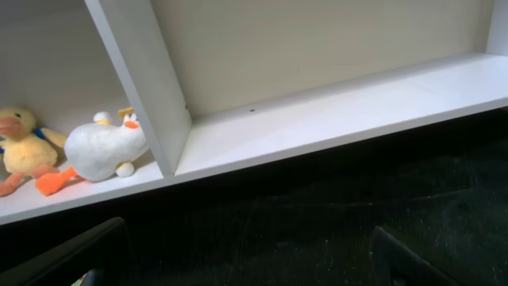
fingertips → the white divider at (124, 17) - 11 inches.
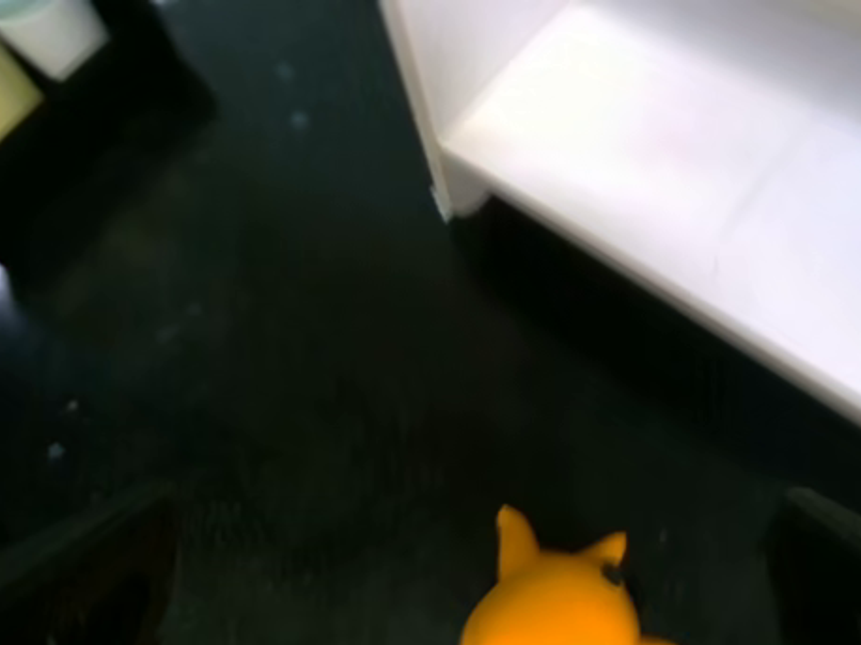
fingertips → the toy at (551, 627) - 7 inches.
